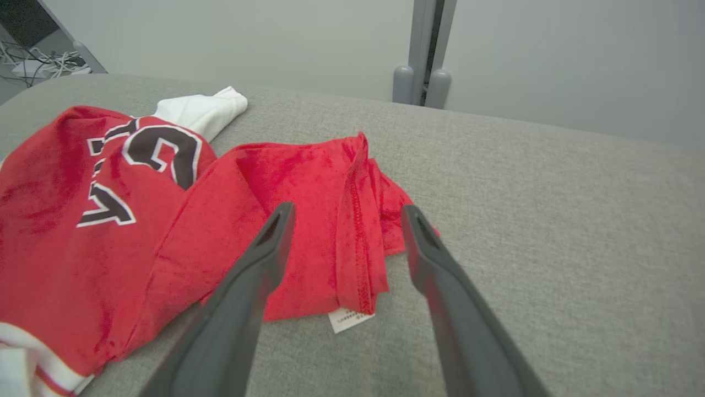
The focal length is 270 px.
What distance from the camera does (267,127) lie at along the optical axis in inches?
10.64

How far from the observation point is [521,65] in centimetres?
45.8

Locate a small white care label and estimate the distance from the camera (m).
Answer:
(348, 320), 0.156 m

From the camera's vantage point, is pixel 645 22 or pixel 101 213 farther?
pixel 645 22

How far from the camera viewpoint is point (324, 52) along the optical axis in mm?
551

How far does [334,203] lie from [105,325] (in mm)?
146

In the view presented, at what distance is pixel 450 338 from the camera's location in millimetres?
65

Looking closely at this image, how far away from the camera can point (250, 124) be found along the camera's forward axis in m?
0.274

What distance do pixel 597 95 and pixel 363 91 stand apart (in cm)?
42.7

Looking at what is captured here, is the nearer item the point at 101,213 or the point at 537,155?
the point at 101,213

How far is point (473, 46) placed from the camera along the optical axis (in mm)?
459

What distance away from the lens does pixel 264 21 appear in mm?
537

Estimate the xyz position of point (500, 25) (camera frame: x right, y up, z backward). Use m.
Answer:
(0.237, 0.270, -0.422)

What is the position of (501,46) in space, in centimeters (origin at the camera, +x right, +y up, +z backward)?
(25.0, 24.9, -44.5)

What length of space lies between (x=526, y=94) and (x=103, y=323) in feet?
2.088

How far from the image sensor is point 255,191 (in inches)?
6.78

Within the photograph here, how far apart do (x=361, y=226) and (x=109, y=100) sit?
38.3 cm

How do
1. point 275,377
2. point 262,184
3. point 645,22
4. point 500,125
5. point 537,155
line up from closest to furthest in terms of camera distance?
point 275,377 < point 262,184 < point 537,155 < point 500,125 < point 645,22
